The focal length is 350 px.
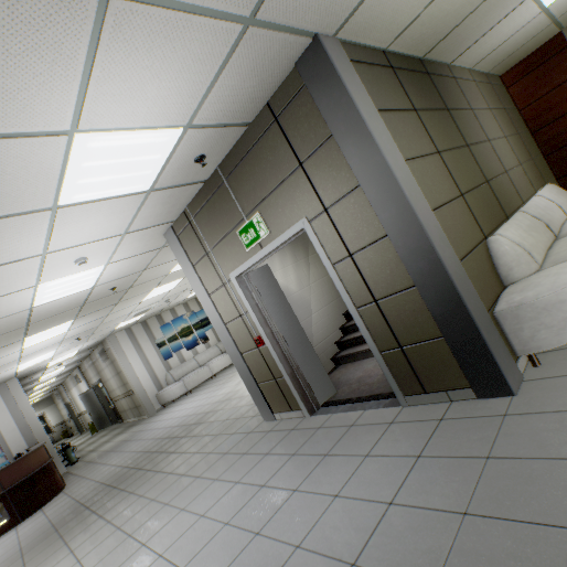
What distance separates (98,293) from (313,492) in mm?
5475

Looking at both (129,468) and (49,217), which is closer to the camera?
(49,217)

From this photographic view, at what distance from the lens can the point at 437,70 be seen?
4917mm

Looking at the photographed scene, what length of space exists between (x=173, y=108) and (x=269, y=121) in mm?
1063

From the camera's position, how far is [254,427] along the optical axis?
209 inches

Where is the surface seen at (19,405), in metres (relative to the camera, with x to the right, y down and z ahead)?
(-8.04, 3.71, 9.90)

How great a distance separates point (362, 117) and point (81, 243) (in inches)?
132

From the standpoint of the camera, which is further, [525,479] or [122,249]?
[122,249]

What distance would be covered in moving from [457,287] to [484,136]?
11.0 ft

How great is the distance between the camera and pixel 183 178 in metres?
4.02

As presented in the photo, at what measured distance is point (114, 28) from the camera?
6.37 feet

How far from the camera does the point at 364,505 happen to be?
96.4 inches

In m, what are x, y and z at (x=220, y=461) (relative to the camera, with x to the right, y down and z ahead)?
(-0.87, 2.44, 4.61)

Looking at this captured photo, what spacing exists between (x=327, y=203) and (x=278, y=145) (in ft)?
2.54

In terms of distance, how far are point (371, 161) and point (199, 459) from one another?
466cm

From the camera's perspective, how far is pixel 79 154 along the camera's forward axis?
2690 mm

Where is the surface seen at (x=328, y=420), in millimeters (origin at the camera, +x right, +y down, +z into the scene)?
(523, 1661, 4192)

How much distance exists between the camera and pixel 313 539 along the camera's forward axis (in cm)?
234

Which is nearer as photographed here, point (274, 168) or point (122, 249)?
point (274, 168)

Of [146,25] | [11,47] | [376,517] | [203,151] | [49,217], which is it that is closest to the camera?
[11,47]

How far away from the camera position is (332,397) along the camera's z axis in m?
4.88

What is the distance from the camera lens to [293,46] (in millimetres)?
2976

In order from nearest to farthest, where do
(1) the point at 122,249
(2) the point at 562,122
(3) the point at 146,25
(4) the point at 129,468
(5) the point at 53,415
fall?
(3) the point at 146,25 < (1) the point at 122,249 < (4) the point at 129,468 < (2) the point at 562,122 < (5) the point at 53,415
